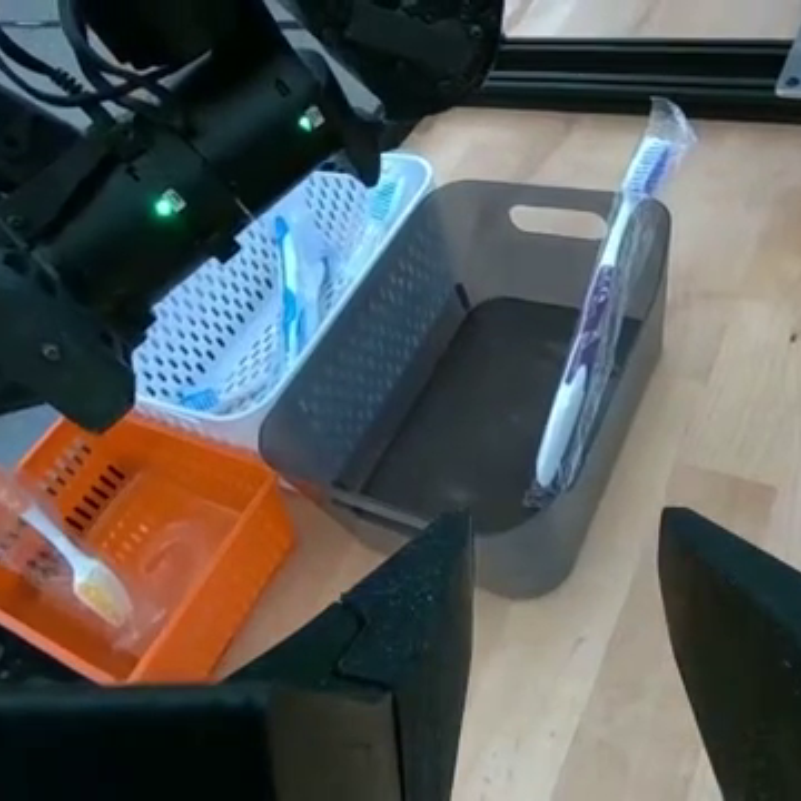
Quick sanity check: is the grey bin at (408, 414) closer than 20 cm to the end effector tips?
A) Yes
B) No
B) No
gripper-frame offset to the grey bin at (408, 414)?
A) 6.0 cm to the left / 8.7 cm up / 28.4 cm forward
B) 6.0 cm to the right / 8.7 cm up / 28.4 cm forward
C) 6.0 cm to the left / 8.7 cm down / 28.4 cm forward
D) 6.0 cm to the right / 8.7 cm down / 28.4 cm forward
C) 6.0 cm to the left / 8.7 cm down / 28.4 cm forward
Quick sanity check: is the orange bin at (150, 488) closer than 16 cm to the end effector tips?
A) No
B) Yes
A) No
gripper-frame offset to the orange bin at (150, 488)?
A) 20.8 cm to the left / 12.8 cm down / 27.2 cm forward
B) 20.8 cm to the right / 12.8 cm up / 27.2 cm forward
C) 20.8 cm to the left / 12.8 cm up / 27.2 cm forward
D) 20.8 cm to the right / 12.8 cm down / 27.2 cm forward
A) 20.8 cm to the left / 12.8 cm down / 27.2 cm forward
